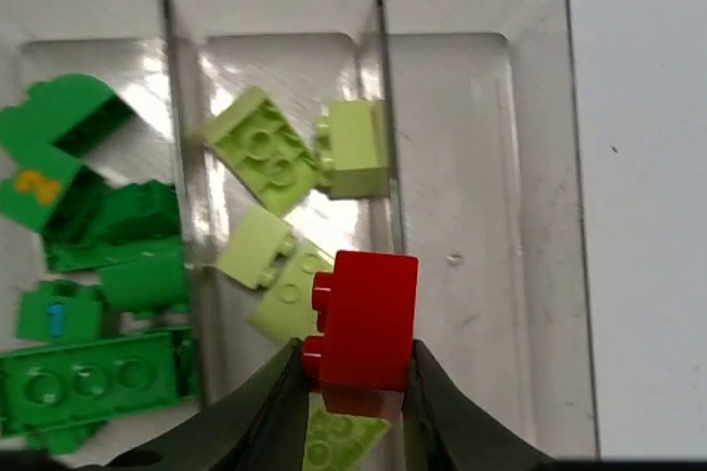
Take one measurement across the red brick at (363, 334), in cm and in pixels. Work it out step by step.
Real span ≈ 2.0 cm
Opposite edges: (319, 330), (412, 339)
Span in the image = √((412 − 319)² + (339 − 330)²) = 93 px
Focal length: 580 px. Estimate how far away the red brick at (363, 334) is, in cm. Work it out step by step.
Distance from the camera = focal length × real span ÷ span in the image = 580 × 2.0 ÷ 93 = 12.5 cm
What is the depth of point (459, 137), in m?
0.289
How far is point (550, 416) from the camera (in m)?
0.287
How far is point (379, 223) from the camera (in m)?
0.278
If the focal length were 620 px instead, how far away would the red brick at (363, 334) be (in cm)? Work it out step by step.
Distance from the camera = focal length × real span ÷ span in the image = 620 × 2.0 ÷ 93 = 13.3 cm
